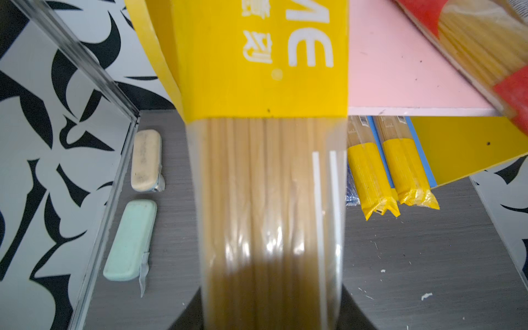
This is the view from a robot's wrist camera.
(1) If the robot picked up the beige case seen at (146,159) and carried it over to the green case seen at (129,240), would it move up or down in the image?
Solution: down
(2) With the wrist camera held in place, toward which side should the beige case seen at (146,159) be moved to centre it horizontally in the image?
Solution: right
(3) which way must the green case seen at (129,240) travel sideways to end up centred in the photo?
Solution: right
